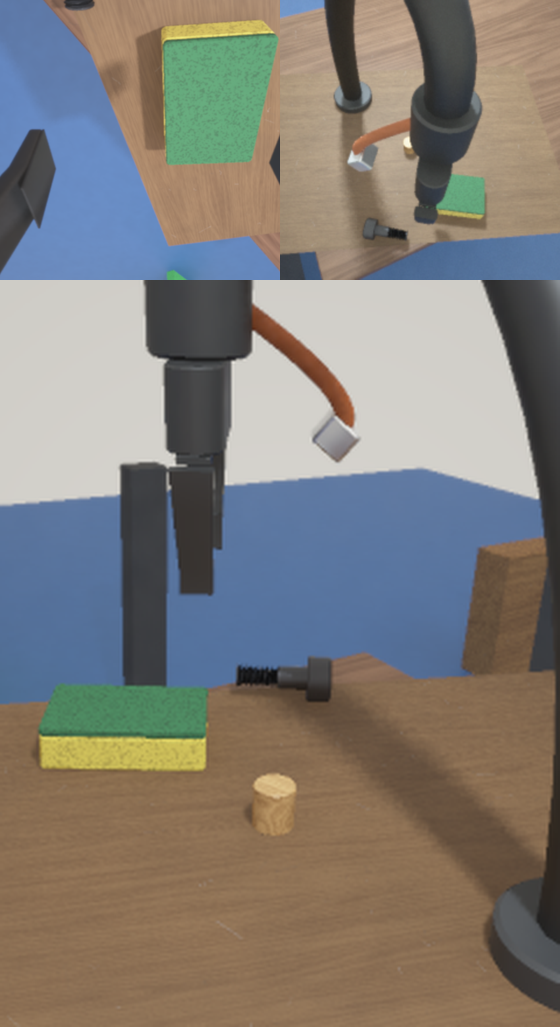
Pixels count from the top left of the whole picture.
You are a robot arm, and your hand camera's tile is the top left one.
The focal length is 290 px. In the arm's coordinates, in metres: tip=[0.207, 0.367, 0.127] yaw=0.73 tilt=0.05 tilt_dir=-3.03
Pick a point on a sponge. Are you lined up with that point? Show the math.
Sponge: pixel (214, 89)
Spot straight below the gripper: (156, 33)
Gap right in the image ≈ 0.043 m
Gap up in the image ≈ -0.029 m
Image right, in the arm's axes = (cos(yaw), sin(yaw)) = (cos(0.73), sin(0.73)) = (0.745, 0.667)
Image up, in the arm's axes = (-sin(yaw), cos(yaw)) = (-0.667, 0.745)
Move = gap right * image right + gap up * image up = 0.043 * (0.745, 0.667) + (-0.029) * (-0.667, 0.745) = (0.051, 0.007) m
New position = tip + move = (0.207, 0.367) + (0.051, 0.007) = (0.258, 0.374) m
Distance to move = sqrt(0.051^2 + 0.007^2) = 0.051 m
Lined up (within 0.02 m)? 0.051 >= 0.02, so no
